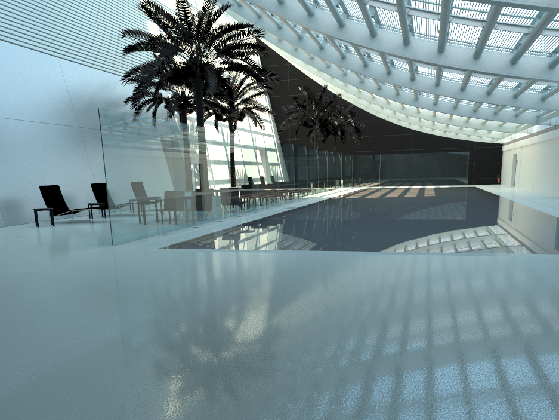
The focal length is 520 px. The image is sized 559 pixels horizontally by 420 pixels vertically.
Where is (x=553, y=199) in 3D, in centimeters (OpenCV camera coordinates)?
(1153, -43, 2218)

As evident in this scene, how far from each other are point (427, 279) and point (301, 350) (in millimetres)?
3088

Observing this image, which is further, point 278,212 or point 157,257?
point 278,212

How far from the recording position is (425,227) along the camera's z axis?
42.6ft

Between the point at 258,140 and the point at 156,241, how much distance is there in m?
9.31

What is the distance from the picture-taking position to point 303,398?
304 cm

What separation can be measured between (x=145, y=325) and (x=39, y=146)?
15.3 m

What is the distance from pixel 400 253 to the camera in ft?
29.3

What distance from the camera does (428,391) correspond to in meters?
3.11

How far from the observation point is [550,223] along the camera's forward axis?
13.1m

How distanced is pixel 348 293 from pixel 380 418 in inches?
123

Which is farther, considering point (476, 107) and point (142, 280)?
point (476, 107)

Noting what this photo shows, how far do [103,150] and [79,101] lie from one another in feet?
38.3

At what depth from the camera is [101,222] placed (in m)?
16.3

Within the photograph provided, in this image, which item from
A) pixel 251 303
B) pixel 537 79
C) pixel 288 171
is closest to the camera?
pixel 251 303

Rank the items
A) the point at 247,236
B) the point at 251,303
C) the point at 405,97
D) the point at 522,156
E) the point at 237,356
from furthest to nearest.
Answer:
the point at 522,156 > the point at 405,97 > the point at 247,236 > the point at 251,303 > the point at 237,356

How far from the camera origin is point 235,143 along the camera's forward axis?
58.0ft

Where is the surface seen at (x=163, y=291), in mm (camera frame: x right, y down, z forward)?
(-1398, 976, 6187)

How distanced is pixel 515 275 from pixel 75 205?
1619 centimetres

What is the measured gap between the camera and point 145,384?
11.0 feet

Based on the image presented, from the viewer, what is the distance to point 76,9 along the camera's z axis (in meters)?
22.6

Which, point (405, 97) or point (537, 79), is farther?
point (405, 97)

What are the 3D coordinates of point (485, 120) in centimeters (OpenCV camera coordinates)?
(1147, -485, 3015)
